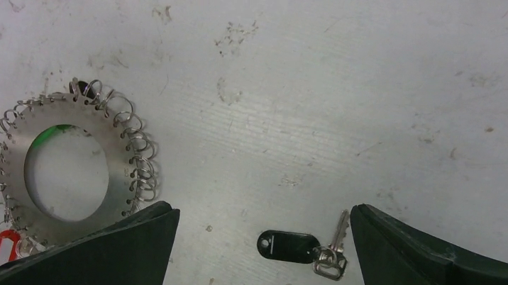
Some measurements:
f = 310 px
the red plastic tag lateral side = left
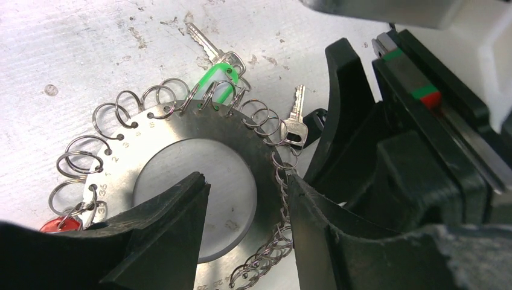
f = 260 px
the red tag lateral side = left
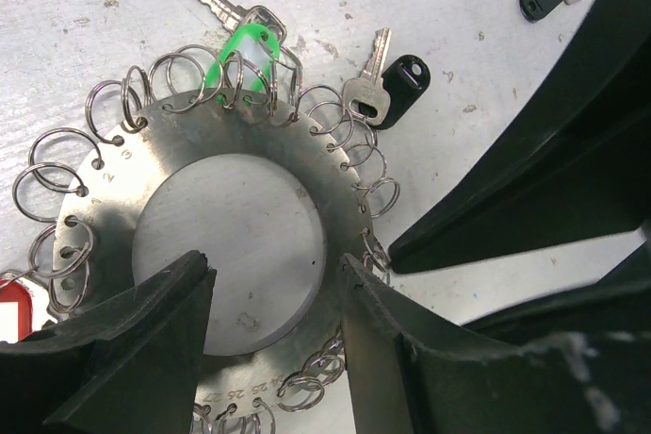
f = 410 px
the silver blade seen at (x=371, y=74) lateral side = right
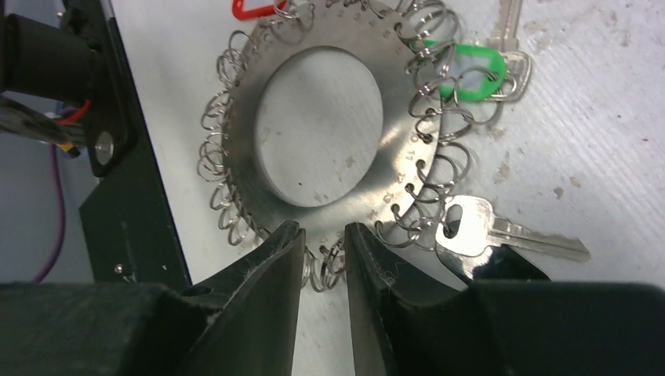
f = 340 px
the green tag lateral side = right
